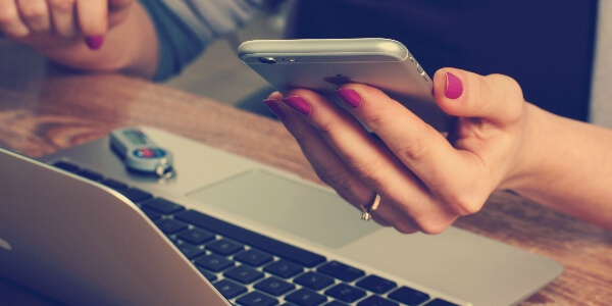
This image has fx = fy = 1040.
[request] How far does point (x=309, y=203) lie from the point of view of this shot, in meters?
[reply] Approx. 0.561 meters
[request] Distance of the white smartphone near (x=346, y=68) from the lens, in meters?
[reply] Approx. 0.408 meters
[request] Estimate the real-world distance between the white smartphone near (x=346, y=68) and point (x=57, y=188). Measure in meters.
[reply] Approx. 0.120 meters
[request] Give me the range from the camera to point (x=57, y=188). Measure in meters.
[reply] Approx. 0.377 meters
